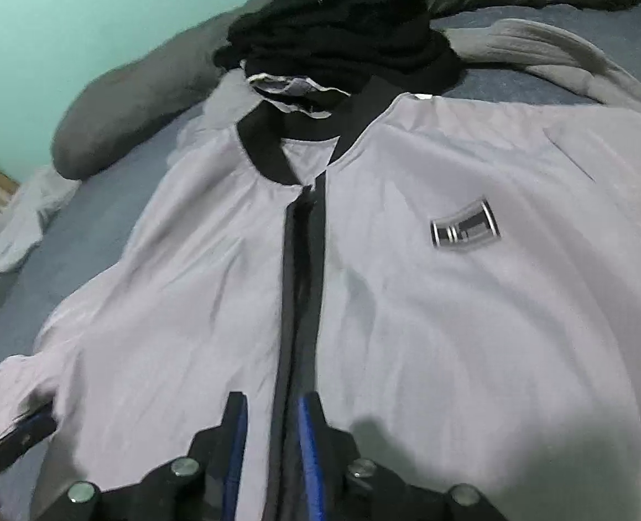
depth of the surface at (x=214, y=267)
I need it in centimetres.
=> Roughly 23.9 centimetres.
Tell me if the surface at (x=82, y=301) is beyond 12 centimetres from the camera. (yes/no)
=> Yes.
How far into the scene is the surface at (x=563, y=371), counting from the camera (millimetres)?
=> Roughly 108 millimetres.
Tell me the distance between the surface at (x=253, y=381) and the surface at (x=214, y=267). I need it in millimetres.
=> Roughly 96 millimetres.
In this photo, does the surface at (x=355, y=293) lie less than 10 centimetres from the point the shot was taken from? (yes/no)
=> No.
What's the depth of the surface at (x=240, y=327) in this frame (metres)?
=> Roughly 0.199 metres.
